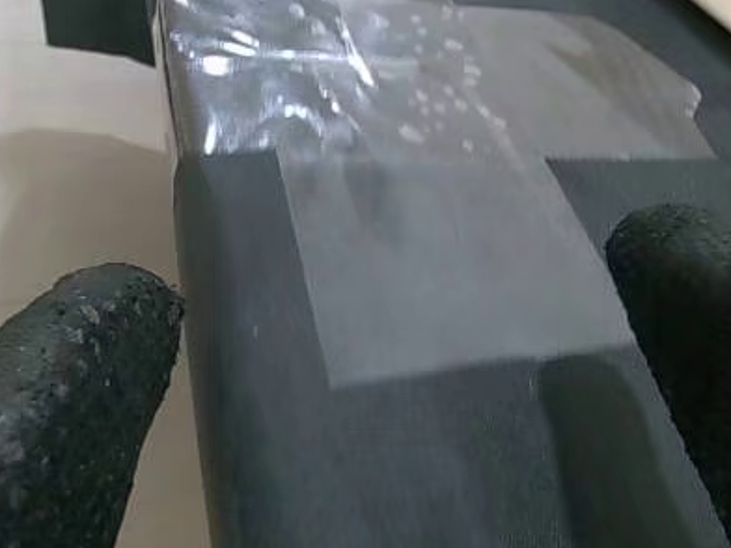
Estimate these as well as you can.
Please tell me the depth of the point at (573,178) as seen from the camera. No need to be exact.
Around 6 inches
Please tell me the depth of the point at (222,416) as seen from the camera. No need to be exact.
Around 4 inches
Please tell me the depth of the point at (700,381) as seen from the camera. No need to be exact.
Around 3 inches
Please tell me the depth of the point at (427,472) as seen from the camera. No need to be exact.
Around 4 inches
